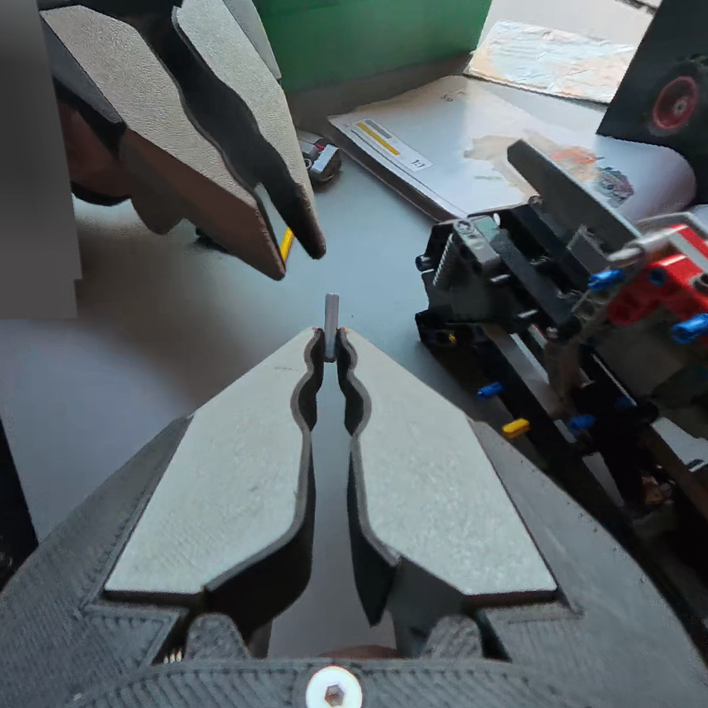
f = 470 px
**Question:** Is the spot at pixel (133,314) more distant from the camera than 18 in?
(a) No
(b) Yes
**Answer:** a

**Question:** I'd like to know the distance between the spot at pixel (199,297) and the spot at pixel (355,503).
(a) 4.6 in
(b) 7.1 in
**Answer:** b

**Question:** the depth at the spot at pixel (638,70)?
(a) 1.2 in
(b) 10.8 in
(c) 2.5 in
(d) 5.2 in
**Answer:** b

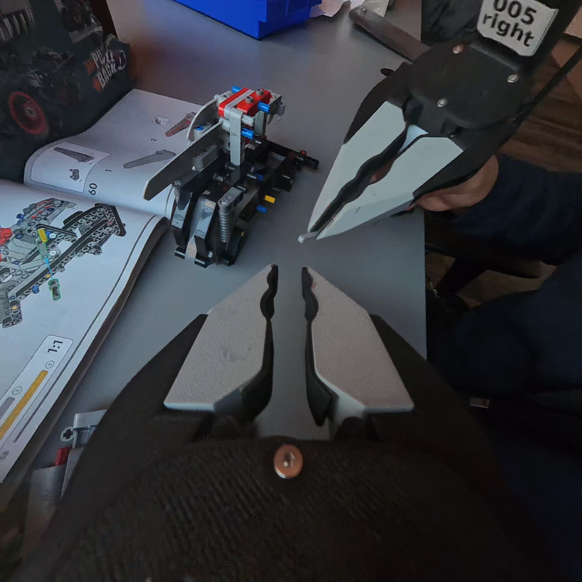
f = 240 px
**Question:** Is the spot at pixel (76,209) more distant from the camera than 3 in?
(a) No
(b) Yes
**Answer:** b

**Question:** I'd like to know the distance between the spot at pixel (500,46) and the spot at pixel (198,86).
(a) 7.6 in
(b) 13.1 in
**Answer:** b

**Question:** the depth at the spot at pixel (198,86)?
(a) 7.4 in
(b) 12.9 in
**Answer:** b

